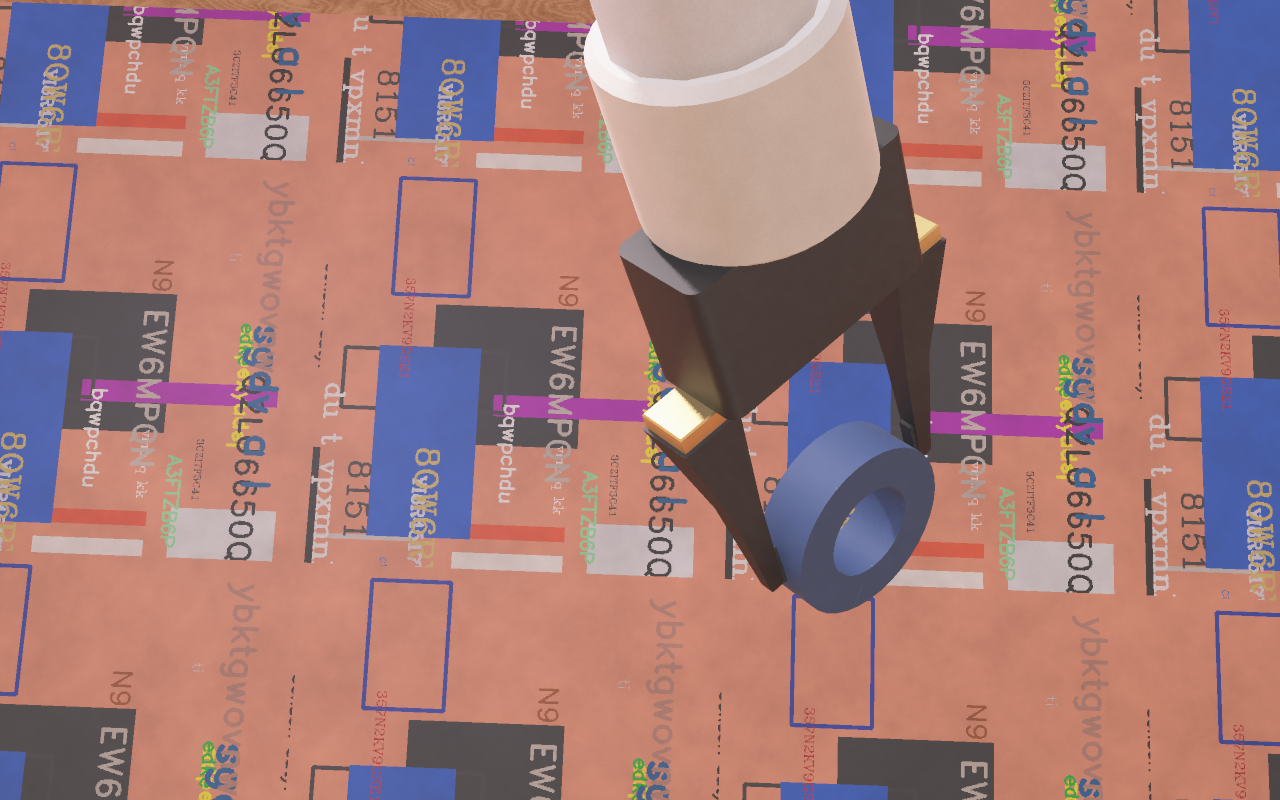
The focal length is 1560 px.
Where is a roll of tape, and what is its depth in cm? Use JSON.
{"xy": [829, 500], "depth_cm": 47.3}
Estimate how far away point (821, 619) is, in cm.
135.4
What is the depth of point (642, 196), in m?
0.384
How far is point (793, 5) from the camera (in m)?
0.348
